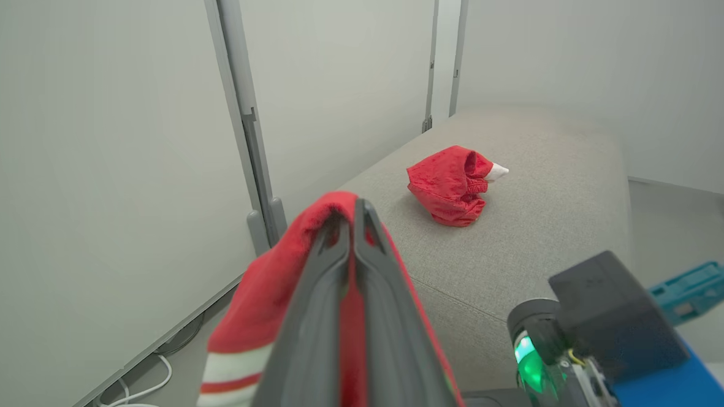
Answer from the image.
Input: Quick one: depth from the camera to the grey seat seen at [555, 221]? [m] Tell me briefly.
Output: Looks like 0.492 m.
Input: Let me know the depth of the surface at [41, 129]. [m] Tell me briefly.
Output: Maybe 0.403 m.
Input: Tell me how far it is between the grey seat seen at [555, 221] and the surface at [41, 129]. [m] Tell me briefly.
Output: Around 0.803 m.
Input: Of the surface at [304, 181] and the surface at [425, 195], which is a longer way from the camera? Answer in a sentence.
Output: The surface at [304, 181] lies farther out.
